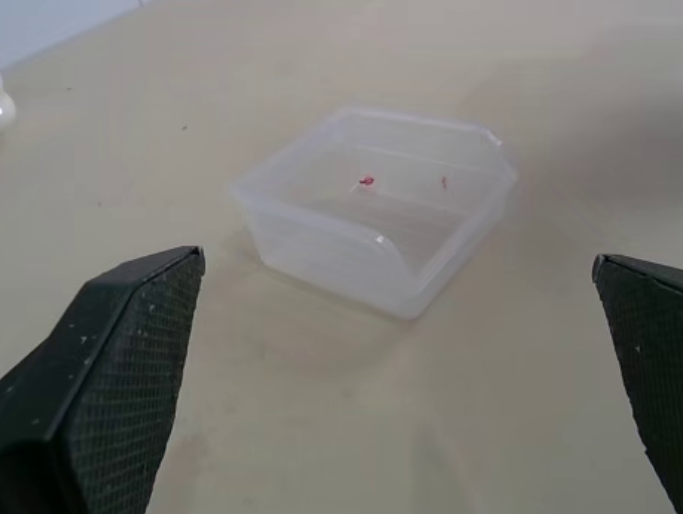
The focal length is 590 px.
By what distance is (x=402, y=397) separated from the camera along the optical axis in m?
0.203

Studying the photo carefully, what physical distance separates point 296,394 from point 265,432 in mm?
19

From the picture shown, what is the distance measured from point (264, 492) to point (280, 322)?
0.255 feet

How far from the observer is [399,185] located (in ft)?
1.004

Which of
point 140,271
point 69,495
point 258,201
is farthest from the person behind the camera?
point 258,201

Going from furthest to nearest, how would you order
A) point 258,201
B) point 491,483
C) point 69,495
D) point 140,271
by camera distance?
1. point 258,201
2. point 491,483
3. point 140,271
4. point 69,495

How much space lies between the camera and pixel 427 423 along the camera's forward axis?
191mm

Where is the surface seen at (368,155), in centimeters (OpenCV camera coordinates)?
(1.4, -5.5, 31.6)

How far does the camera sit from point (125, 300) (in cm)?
7.4

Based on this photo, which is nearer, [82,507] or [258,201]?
[82,507]

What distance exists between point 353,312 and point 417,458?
73 mm

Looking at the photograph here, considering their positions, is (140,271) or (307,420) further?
(307,420)

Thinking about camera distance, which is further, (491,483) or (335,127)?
(335,127)

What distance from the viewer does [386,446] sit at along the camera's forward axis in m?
0.186

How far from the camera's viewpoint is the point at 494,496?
16.5 cm

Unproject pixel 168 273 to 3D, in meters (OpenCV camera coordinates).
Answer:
(-0.025, 0.002, 0.088)

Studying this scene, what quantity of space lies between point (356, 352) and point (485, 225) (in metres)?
0.088

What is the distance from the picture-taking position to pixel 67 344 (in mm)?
68

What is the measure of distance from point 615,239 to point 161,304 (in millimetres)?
221

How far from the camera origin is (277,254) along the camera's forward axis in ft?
0.872

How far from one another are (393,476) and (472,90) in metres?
0.307

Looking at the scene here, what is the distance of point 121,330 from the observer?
7.1 centimetres

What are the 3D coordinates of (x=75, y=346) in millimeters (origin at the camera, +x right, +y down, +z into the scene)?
(-30, 10, 67)
